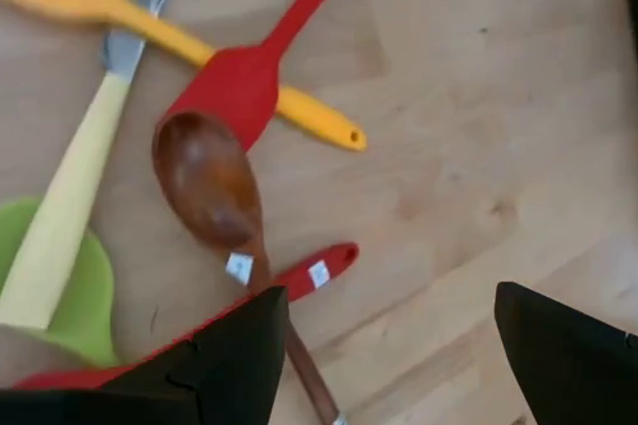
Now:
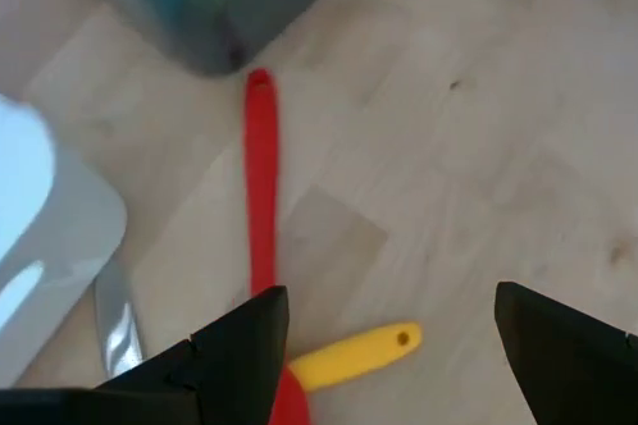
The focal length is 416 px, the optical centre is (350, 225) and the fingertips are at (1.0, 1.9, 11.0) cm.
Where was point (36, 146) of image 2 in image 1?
out of view
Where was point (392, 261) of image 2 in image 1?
[376, 89]
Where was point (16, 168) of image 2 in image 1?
out of view
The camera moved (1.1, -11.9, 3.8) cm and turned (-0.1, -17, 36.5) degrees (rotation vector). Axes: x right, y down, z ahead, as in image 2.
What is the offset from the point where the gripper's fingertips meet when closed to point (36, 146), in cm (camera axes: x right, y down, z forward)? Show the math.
In image 1: out of view, so can't triangulate
Estimated depth ~ 12.0 cm
Right of the camera = (x - centre x) * depth / focal length = (36 - 350) * 12.0 / 416 = -9.1 cm
Down from the camera = (y - centre y) * depth / focal length = (146 - 225) * 12.0 / 416 = -2.3 cm
From the fingertips = (right, down, depth) - fingertips = (-9.1, -2.3, 12.0) - (1.0, 1.9, 11.0) = (-10.1, -4.2, 1.0) cm
Between the fingers? no
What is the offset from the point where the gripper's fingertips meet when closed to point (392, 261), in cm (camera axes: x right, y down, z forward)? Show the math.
In image 1: (376, 89)
Lens distortion: small
Corrected for the turn = (376, 89) rotated by (0.1, 17, -36.5) degrees = (405, 57)
Disparity in y = 57 - 261 = -204 px
Pixels from centre = 57 - 225 = -168 px
Depth = (focal length * move down - pixels from centre * move ahead) / disparity = (416 * (-11.9) - (-168) * 3.8) / (-204) = (-4950.4 - (-638.4)) / (-204) = -4312 / (-204) = 21.1 cm
Right of the camera = (x - centre x) * depth / focal length = (392 - 350) * 21.1 / 416 = 2.1 cm
Down from the camera = (y - centre y) * depth / focal length = (261 - 225) * 21.1 / 416 = 1.8 cm
From the fingertips = (right, down, depth) - fingertips = (2.1, 1.8, 21.1) - (1.0, 1.9, 11.0) = (1.1, -0.1, 10.1) cm
Between the fingers? no
